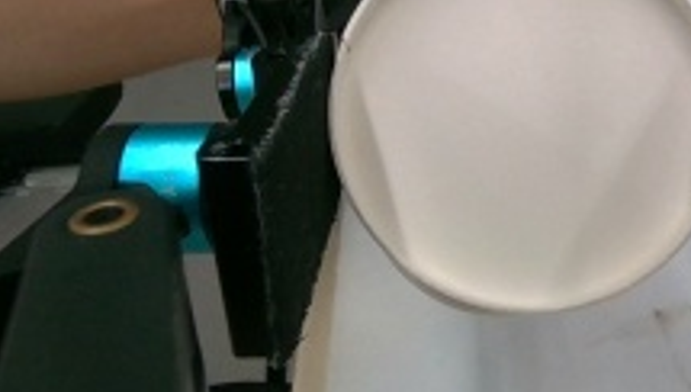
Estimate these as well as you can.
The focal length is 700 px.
Operator: which one is more distant point x=65, y=81 or point x=213, y=149
Robot: point x=65, y=81
Operator: Looking at this photo, is point x=162, y=136 or point x=40, y=43 farther from where the picture was taken?
Robot: point x=40, y=43
Operator: How far back from the lens is point x=451, y=171?
Robot: 3.7 inches
Operator: Where along the depth axis is point x=551, y=53, counting from the camera?
Robot: 3.5 inches
Operator: Camera distance of point x=673, y=152?
Robot: 3.4 inches
